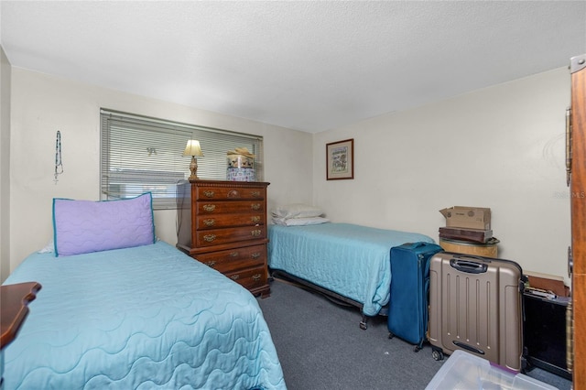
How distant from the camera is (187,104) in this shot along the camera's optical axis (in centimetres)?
287

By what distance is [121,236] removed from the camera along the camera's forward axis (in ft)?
6.30

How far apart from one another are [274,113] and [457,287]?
8.74ft

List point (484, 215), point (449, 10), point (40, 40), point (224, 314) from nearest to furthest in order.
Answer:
1. point (224, 314)
2. point (449, 10)
3. point (40, 40)
4. point (484, 215)

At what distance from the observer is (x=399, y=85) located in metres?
2.38

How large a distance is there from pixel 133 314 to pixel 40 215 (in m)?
2.02

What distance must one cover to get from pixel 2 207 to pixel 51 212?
12.4 inches

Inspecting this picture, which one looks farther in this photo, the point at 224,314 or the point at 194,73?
the point at 194,73

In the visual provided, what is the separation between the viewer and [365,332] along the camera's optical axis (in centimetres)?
208

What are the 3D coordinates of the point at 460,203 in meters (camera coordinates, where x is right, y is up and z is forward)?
(1.74, -0.09, 2.55)

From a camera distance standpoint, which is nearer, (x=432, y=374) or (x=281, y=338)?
(x=432, y=374)

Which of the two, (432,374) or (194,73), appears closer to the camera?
(432,374)

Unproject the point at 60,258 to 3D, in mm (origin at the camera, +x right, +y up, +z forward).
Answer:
(-1566, -429, 1653)

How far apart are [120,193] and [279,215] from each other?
1846 millimetres

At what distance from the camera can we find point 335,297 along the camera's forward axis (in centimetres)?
244

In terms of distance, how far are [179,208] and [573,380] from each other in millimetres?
2886

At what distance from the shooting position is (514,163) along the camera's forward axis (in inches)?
88.2

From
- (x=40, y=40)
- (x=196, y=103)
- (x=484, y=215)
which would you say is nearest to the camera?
(x=40, y=40)

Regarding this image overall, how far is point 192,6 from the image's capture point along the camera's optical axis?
1376 millimetres

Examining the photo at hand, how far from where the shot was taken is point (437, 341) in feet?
5.84

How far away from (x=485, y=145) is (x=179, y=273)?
2870 mm

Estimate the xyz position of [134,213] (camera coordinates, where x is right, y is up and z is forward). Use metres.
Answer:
(-1.33, -0.16, 2.05)

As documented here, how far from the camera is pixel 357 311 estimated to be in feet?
8.03
